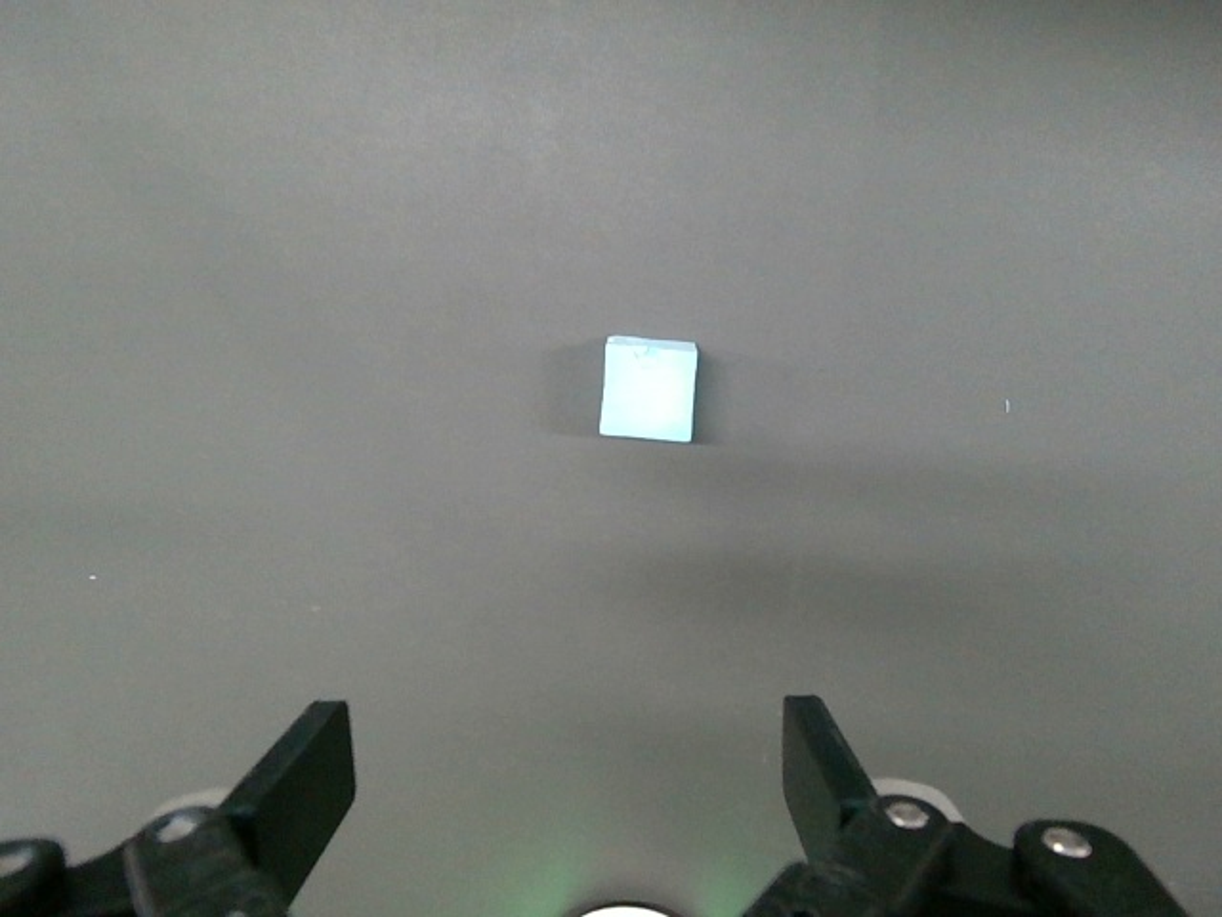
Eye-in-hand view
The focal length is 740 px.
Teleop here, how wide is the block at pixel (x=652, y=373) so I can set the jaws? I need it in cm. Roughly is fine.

6 cm

